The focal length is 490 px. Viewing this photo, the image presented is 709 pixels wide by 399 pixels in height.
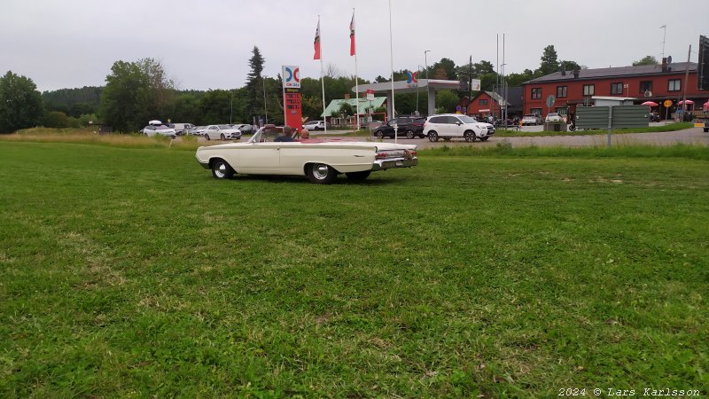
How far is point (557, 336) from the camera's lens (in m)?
3.03

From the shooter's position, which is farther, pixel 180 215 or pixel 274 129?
pixel 274 129

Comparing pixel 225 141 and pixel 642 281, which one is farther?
pixel 225 141

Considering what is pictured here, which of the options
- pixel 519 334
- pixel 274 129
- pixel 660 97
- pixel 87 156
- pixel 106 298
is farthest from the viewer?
pixel 660 97

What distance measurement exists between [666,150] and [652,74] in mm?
54901

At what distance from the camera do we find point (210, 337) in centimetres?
311

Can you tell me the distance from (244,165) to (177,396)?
8846 millimetres

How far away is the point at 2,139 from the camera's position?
4681cm

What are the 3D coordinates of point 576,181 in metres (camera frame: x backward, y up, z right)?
(-10.30, 0.38, 4.62)

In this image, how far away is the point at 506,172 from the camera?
1234 centimetres

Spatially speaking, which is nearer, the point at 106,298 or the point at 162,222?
the point at 106,298

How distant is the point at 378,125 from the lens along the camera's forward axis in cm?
3938

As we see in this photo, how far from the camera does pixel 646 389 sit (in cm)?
249

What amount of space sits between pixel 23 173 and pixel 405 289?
1322cm

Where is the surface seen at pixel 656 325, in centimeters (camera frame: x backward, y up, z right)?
(-310, -79, 189)

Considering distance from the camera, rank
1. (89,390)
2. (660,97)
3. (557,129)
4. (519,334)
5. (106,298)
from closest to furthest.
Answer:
(89,390), (519,334), (106,298), (557,129), (660,97)

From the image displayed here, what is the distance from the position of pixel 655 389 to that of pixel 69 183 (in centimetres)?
1108

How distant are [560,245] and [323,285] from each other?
7.89 ft

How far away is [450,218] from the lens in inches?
243

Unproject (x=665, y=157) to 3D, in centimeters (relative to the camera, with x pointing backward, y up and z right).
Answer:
(-1596, 136, 1002)

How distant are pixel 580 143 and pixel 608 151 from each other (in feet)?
24.7

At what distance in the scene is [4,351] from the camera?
9.58 ft

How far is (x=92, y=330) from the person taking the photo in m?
3.19
